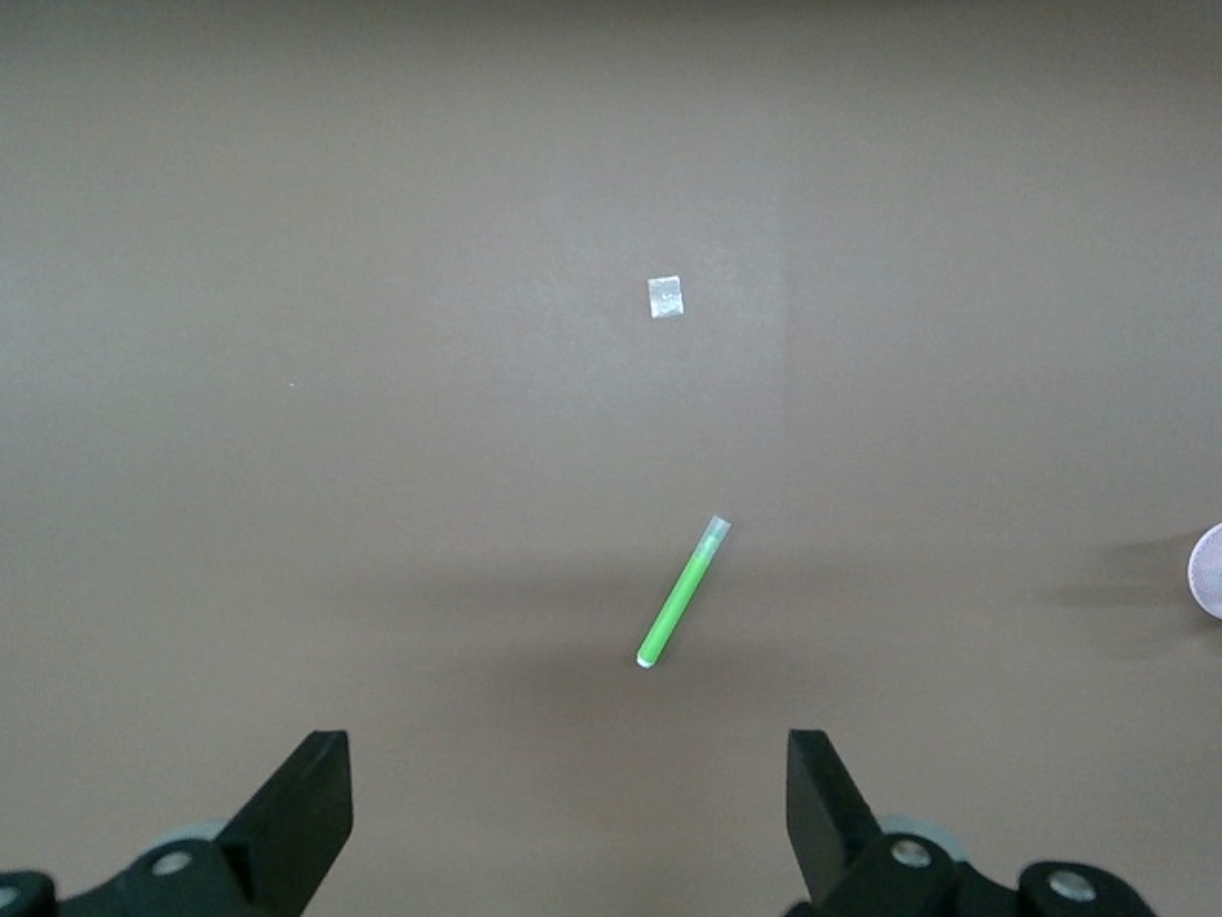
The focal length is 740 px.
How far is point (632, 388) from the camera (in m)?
0.57
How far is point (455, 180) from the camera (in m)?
0.56
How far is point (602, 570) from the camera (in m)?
0.58
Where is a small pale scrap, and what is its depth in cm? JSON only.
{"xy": [663, 287], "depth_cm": 56.3}
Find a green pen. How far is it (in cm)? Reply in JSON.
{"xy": [697, 564], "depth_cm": 56.6}
